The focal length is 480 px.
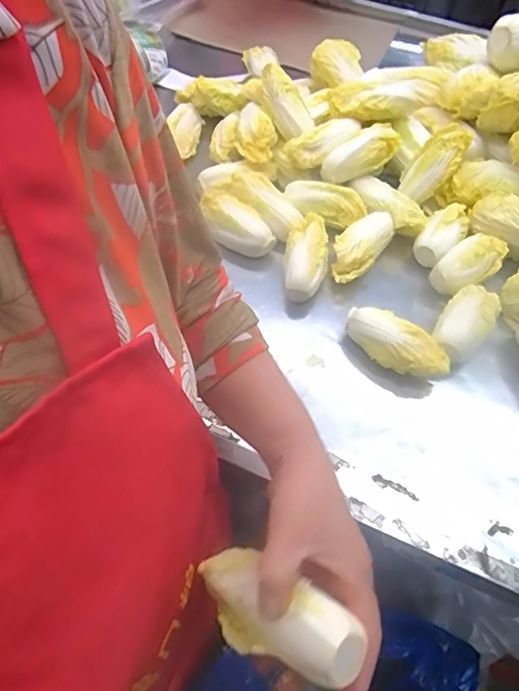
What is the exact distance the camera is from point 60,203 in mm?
178

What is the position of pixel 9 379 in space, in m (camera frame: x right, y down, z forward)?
(-0.091, 0.012, 0.177)

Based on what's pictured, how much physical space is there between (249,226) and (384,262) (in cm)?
19.7

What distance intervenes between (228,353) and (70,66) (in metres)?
0.214

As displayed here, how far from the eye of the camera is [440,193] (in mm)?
685

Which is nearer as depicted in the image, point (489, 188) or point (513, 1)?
point (489, 188)

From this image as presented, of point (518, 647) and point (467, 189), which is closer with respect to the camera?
point (467, 189)

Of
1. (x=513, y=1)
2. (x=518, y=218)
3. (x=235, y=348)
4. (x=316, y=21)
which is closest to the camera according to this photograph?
(x=235, y=348)

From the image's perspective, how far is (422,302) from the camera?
61.7 centimetres

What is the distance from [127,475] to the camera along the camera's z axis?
0.213 meters

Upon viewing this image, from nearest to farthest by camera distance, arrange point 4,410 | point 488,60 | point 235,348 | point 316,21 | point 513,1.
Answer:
point 4,410 → point 235,348 → point 488,60 → point 316,21 → point 513,1

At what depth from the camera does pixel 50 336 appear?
0.185 meters

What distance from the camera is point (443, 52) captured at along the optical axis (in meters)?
0.787

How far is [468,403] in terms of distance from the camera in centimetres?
52.5

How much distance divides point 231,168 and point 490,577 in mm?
542

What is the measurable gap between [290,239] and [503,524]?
0.381 m

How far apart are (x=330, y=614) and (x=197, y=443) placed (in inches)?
5.11

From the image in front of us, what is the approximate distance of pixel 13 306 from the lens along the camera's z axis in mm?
172

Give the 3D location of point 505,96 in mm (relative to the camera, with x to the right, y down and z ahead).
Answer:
(328, -331, 644)

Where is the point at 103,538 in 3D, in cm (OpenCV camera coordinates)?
(-6.6, 8.2, 20.6)

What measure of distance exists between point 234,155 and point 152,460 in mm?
579

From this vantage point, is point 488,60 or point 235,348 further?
point 488,60

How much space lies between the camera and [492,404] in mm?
531
